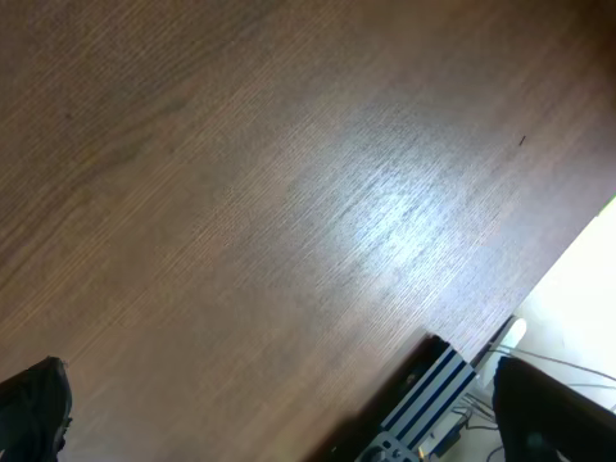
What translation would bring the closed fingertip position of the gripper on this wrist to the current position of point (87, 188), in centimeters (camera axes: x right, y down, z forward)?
(-14.5, -6.5, 18.4)

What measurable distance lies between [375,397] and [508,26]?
375mm

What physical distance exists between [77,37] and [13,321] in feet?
0.657

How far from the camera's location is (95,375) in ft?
1.006

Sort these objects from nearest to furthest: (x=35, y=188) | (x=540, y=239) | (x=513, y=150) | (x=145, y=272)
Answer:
(x=35, y=188), (x=145, y=272), (x=513, y=150), (x=540, y=239)

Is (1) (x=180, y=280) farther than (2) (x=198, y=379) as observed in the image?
No

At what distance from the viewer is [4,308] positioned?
10.69 inches

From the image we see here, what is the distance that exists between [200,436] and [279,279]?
15.4 cm

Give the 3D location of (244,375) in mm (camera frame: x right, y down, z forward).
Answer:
(-56, 126, 360)

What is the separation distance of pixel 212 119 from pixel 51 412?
252 millimetres

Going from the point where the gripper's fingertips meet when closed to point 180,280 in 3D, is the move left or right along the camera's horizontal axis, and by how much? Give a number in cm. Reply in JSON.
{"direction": "left", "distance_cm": 9.2}

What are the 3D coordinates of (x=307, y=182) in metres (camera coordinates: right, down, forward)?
(-0.001, -0.040, 0.346)

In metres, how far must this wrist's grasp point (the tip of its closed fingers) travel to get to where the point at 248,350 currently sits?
0.274

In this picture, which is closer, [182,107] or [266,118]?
[182,107]

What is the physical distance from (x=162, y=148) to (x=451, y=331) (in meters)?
0.339

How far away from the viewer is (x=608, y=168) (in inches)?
19.35

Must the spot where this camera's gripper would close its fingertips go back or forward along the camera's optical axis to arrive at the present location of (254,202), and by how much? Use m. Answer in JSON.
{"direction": "forward", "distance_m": 0.236}

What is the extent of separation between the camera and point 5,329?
274 millimetres

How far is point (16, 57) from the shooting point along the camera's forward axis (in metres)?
0.246

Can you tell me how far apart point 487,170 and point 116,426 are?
405 millimetres

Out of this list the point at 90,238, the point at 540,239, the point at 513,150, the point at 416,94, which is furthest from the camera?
the point at 540,239

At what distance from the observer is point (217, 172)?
31.4 cm

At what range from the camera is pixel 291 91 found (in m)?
0.325

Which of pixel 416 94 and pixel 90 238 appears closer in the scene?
pixel 90 238

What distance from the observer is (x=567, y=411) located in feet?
0.247

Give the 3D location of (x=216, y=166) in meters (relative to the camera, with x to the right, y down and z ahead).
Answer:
(-0.070, -0.049, 0.312)

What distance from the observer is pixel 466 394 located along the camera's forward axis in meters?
0.474
